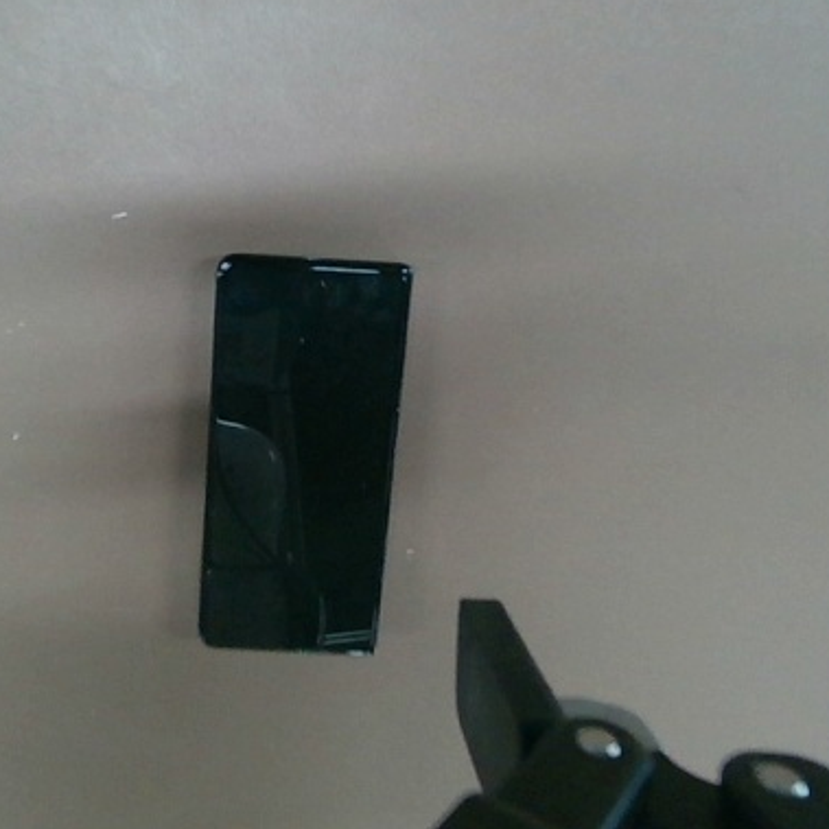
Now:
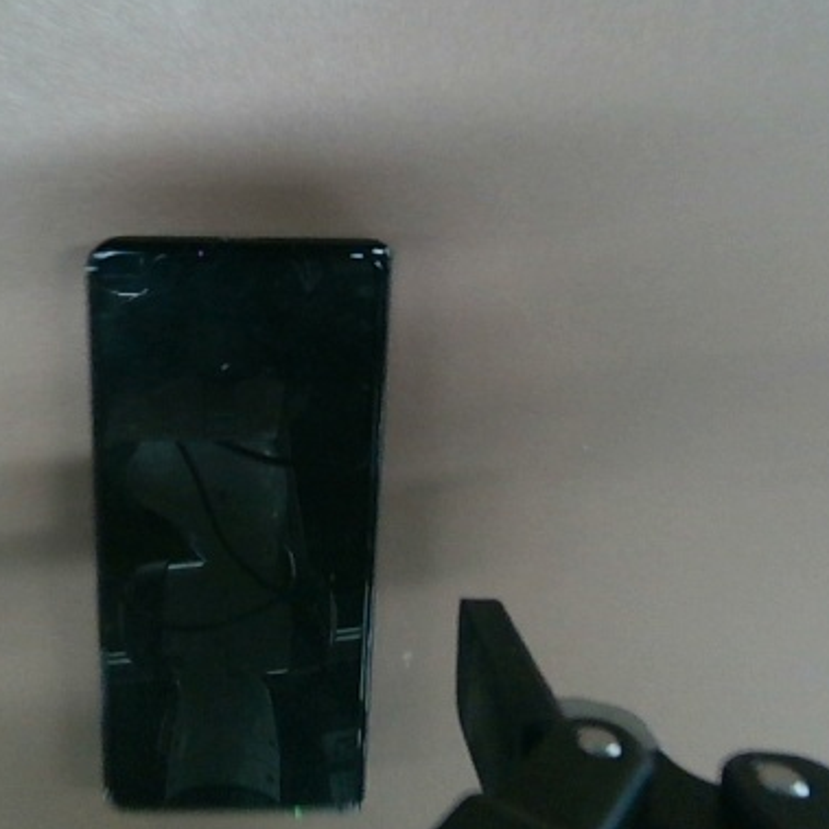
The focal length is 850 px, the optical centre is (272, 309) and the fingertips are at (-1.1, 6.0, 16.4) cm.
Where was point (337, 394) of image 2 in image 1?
[375, 365]
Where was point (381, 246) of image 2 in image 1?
[407, 267]
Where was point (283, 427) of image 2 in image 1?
[337, 386]
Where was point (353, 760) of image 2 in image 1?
[368, 622]
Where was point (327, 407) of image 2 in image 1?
[367, 374]
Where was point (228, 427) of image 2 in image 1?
[301, 384]
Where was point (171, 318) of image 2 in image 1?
[269, 311]
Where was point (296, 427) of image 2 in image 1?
[346, 386]
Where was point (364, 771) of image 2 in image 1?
[375, 631]
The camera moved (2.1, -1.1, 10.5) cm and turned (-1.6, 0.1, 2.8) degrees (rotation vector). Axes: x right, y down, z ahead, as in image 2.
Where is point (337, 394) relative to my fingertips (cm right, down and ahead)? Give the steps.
Same point in image 1: (375, 365)
Lens distortion: small
Without the rotation = (375, 365) rotated by (1.6, -0.1, -2.8) degrees = (375, 336)
Parallax in y = 336 - 394 = -58 px
Pixels from centre = 336 - 309 = 27 px
Depth = (focal length * move down - pixels from centre * move ahead) / parallax = (850 * (-1.1) - 27 * 10.5) / (-58) = (-935 - 283.5) / (-58) = -1218.5 / (-58) = 21.0 cm
Right of the camera = (x - centre x) * depth / focal length = (337 - 272) * 21.0 / 850 = 1.6 cm
Down from the camera = (y - centre y) * depth / focal length = (394 - 309) * 21.0 / 850 = 2.1 cm
From the fingertips = (right, down, depth) - fingertips = (1.6, 2.1, 21.0) - (-1.1, 6.0, 16.4) = (2.7, -3.9, 4.6) cm
Between the fingers? no
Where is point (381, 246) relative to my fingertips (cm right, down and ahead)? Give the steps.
Same point in image 1: (407, 267)
Lens distortion: small, but there's too little parallax to triangulate reliably
Depth by eye ≈ 19.7 cm
Right of the camera = (x - centre x) * depth / focal length = (381 - 272) * 19.7 / 850 = 2.5 cm
Down from the camera = (y - centre y) * depth / focal length = (246 - 309) * 19.7 / 850 = -1.5 cm
From the fingertips = (right, down, depth) - fingertips = (2.5, -1.5, 19.7) - (-1.1, 6.0, 16.4) = (3.6, -7.5, 3.3) cm
Between the fingers? no
